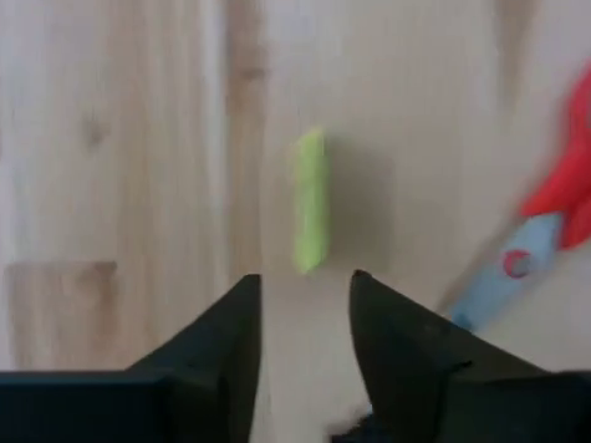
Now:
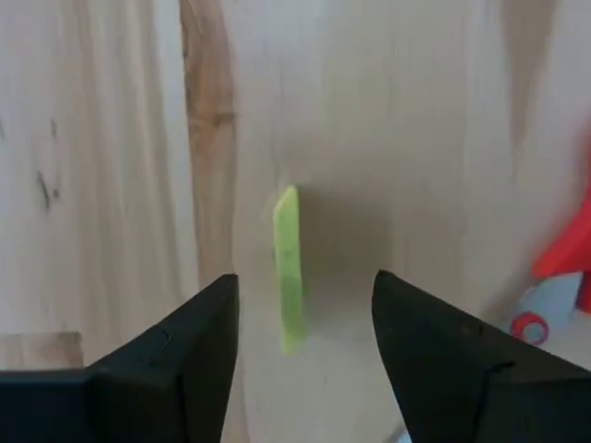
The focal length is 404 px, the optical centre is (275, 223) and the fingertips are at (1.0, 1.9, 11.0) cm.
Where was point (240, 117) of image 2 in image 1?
[271, 73]
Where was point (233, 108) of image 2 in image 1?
[264, 65]
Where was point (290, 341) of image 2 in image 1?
[309, 264]
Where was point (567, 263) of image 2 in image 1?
[549, 205]
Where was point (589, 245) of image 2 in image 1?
[567, 188]
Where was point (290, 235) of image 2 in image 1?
[307, 172]
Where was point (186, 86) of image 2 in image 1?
[225, 43]
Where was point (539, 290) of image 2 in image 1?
[525, 229]
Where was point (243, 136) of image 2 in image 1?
[272, 89]
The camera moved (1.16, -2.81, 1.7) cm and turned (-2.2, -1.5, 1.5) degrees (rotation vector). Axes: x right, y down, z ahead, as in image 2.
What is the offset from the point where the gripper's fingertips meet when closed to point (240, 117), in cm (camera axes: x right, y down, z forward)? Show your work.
Match in image 1: (271, 73)
Lens distortion: small
With the camera's turn undone = (271, 73) rotated by (2.2, 1.5, -1.5) degrees = (277, 55)
Shift in y = 55 − 117 = -62 px
Pixels from centre = 55 − 223 = -168 px
Depth = (focal length × move down − pixels from centre × move ahead) ÷ shift = (404 × (-2.81) − (-168) × 1.7) ÷ (-62) = (-1135.24 − (-285.6)) ÷ (-62) = -849.64 ÷ (-62) = 13.7 cm
Right of the camera = (x − centre x) × depth ÷ focal length = (240 − 275) × 13.7 ÷ 404 = -1.2 cm
Down from the camera = (y − centre y) × depth ÷ focal length = (117 − 223) × 13.7 ÷ 404 = -3.6 cm
From the fingertips = (right, down, depth) − fingertips = (-1.2, -3.6, 13.7) − (1.0, 1.9, 11.0) = (-2.2, -5.5, 2.7) cm
Would closing now pinch that exact spot? no
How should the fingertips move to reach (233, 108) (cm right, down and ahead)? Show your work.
Match in image 1: (264, 65)
Lens distortion: small
With the camera's turn undone = (264, 65) rotated by (2.2, 1.5, -1.5) degrees = (270, 47)
Shift in y = 47 − 108 = -61 px
Pixels from centre = 47 − 223 = -176 px
Depth = (focal length × move down − pixels from centre × move ahead) ÷ shift = (404 × (-2.81) − (-176) × 1.7) ÷ (-61) = (-1135.24 − (-299.2)) ÷ (-61) = -836.04 ÷ (-61) = 13.7 cm
Right of the camera = (x − centre x) × depth ÷ focal length = (233 − 275) × 13.7 ÷ 404 = -1.4 cm
Down from the camera = (y − centre y) × depth ÷ focal length = (108 − 223) × 13.7 ÷ 404 = -3.9 cm
From the fingertips = (right, down, depth) − fingertips = (-1.4, -3.9, 13.7) − (1.0, 1.9, 11.0) = (-2.4, -5.8, 2.7) cm
Would closing now pinch that exact spot? no
